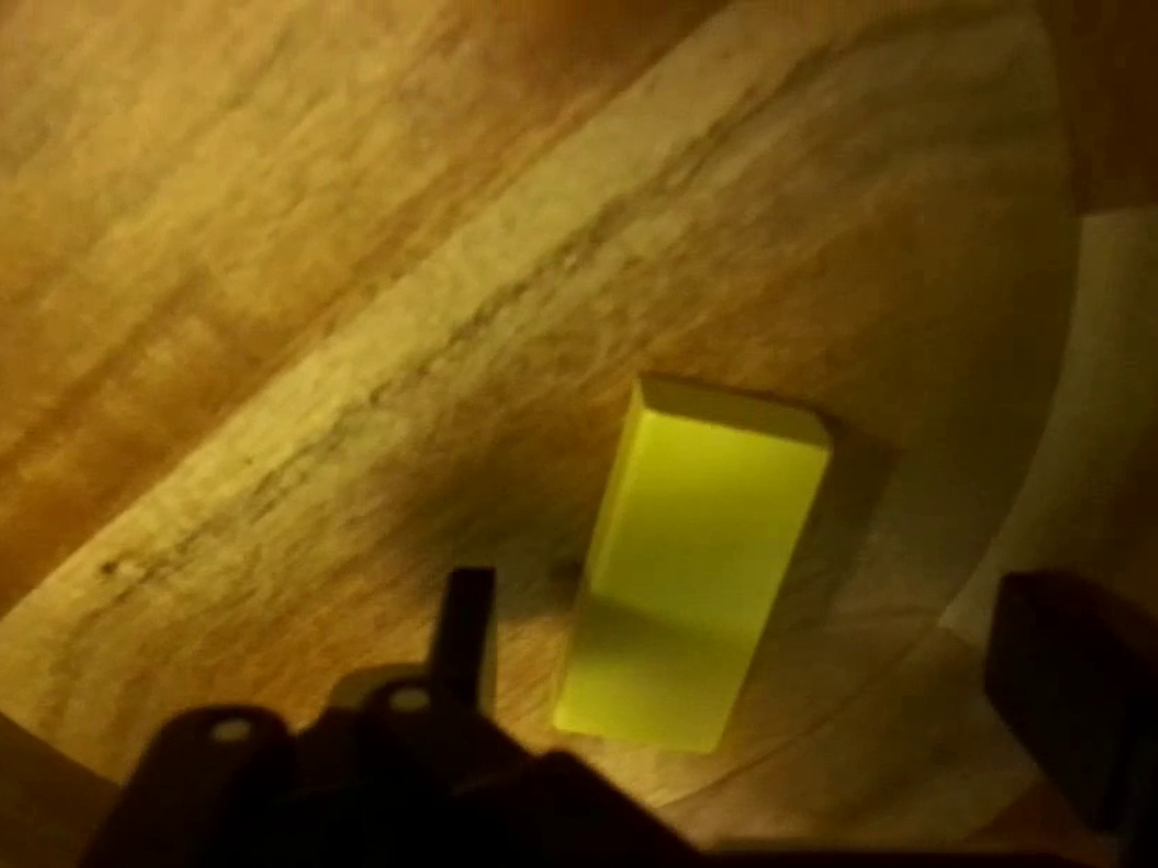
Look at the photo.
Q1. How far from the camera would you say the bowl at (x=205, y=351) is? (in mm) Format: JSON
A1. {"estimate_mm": 151}

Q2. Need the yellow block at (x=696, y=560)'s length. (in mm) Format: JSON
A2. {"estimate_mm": 61}

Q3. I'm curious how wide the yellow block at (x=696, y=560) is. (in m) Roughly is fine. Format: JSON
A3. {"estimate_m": 0.03}

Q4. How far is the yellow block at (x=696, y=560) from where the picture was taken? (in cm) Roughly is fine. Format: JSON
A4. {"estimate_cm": 16}

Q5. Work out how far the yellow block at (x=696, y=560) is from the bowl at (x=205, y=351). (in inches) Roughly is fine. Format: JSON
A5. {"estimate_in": 3}

